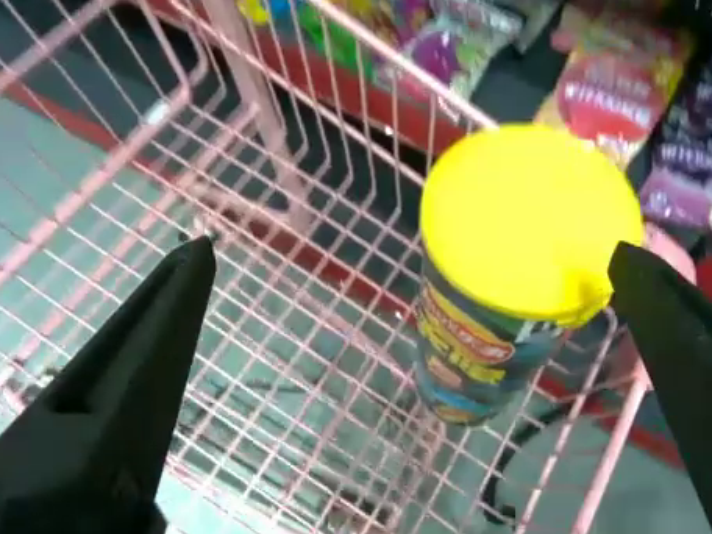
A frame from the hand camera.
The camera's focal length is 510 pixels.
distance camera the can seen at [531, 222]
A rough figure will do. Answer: 15 centimetres
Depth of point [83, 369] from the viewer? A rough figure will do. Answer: 9 centimetres
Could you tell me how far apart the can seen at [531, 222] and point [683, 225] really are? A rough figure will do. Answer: 44 centimetres
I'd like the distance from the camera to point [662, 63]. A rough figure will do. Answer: 55 centimetres
